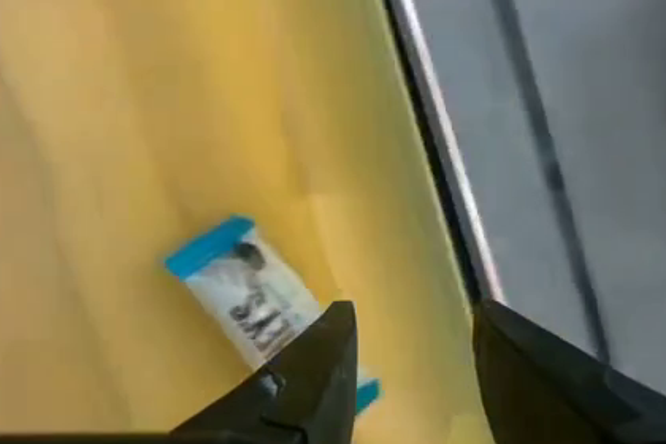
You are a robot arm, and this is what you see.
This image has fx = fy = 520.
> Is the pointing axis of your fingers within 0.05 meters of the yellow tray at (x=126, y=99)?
No.
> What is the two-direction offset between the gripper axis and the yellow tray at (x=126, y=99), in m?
Left 0.098 meters and up 0.039 meters.
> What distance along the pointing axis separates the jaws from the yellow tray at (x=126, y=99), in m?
0.089 meters.
